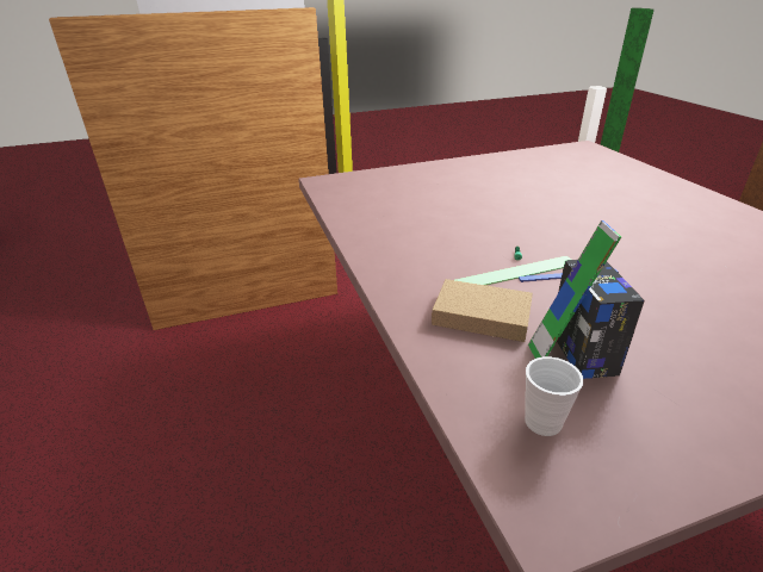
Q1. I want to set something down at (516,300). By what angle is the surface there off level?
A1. 0 degrees

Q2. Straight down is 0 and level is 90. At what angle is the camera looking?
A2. 57 degrees

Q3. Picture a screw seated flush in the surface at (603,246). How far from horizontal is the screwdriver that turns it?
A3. 18 degrees

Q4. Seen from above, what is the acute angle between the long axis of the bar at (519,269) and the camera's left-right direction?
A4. 20 degrees

